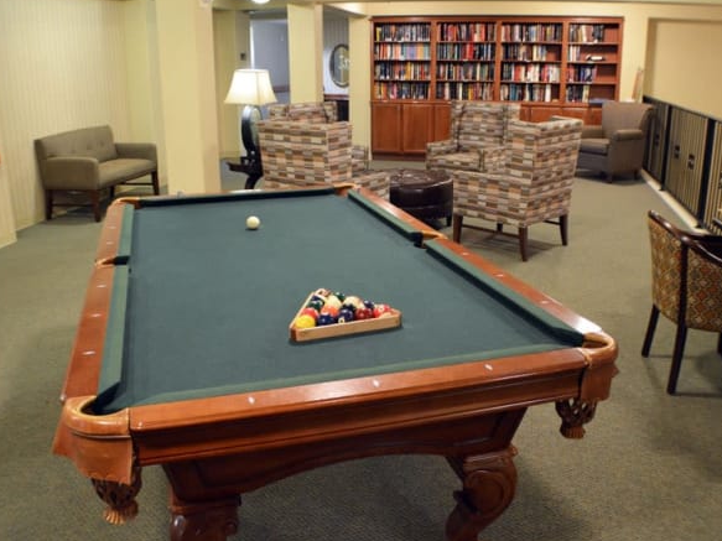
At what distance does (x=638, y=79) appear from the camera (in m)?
10.6

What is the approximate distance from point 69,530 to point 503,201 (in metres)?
4.17

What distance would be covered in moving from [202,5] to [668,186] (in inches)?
232

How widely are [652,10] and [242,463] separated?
10.8 m

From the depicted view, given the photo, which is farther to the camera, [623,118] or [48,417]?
[623,118]

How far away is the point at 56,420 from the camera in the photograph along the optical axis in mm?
3179

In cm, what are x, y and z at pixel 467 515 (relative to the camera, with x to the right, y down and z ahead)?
(32, 73, 213)

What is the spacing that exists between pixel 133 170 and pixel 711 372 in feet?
19.2

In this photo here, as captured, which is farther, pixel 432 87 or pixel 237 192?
pixel 432 87

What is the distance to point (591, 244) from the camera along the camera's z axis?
20.4 feet

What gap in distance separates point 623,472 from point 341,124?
3.74 metres

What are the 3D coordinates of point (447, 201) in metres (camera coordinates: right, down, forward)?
(0.78, -0.63, 6.45)

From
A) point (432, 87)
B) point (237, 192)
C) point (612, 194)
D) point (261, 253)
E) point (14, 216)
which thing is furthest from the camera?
point (432, 87)

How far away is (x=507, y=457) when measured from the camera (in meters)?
2.00

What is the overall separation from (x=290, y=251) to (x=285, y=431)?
52.9 inches

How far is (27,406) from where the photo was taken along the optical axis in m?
3.32

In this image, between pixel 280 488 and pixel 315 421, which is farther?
pixel 280 488

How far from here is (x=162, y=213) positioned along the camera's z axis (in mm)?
3673

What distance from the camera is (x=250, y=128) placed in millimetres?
7351

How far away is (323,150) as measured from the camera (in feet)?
18.4

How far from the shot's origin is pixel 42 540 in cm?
241

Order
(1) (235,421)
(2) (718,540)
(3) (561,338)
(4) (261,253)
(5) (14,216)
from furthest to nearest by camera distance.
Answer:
(5) (14,216), (4) (261,253), (2) (718,540), (3) (561,338), (1) (235,421)

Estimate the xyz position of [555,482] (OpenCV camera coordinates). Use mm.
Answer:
(743, 809, 2737)
